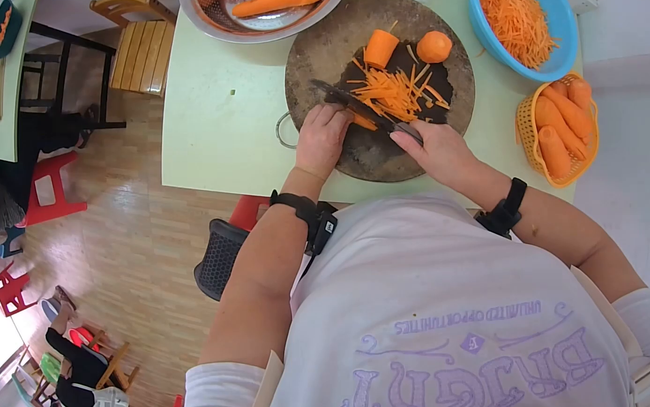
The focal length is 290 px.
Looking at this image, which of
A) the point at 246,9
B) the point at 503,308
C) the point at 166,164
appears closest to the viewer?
the point at 503,308

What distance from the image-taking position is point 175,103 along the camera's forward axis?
479mm

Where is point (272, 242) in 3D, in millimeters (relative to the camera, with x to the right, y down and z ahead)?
(-62, 48, 341)

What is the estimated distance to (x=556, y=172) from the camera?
0.448 m

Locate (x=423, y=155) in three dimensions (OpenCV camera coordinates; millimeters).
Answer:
(132, -61, 365)

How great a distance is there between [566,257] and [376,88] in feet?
1.243

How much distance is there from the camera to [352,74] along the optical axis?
1.457 feet

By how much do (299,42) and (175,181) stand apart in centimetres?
35.4

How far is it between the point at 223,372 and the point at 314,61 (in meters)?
0.451

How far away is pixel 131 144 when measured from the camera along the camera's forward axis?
3.866 ft

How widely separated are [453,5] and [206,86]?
514 millimetres

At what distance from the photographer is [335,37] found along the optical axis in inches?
16.77

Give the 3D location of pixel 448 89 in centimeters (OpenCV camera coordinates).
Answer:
(22.4, -20.0, 45.3)

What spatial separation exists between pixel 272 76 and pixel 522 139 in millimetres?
528

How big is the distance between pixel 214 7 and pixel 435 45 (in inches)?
15.83

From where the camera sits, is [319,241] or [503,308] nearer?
[503,308]

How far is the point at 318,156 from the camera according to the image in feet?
1.375

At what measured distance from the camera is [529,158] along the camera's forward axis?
50.3cm

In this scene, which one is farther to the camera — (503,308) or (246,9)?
(246,9)

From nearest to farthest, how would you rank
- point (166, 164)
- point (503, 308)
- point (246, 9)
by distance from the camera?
point (503, 308)
point (246, 9)
point (166, 164)

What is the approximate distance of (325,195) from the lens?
1.689 ft

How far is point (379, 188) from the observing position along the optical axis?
52.8 centimetres
